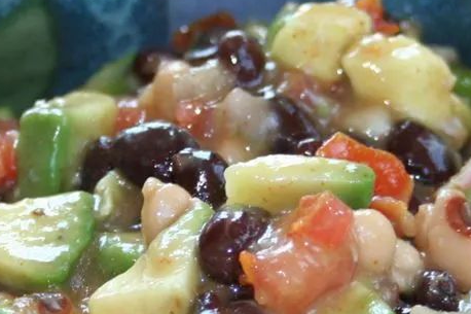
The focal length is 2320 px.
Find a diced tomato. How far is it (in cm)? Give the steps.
Pixel: (303, 257)
Opposite edges: (264, 307), (346, 205)
Apparent span = √((346 - 264)² + (307 - 205)²) = 131 px
Real span ≈ 1.5 cm
Distance from the camera = focal length × real span / apparent span = 2320 × 1.5 / 131 = 26.6 cm
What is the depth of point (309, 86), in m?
0.31
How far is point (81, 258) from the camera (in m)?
0.29
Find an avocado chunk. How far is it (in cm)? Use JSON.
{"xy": [152, 287], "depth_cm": 26.9}
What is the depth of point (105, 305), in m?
0.27
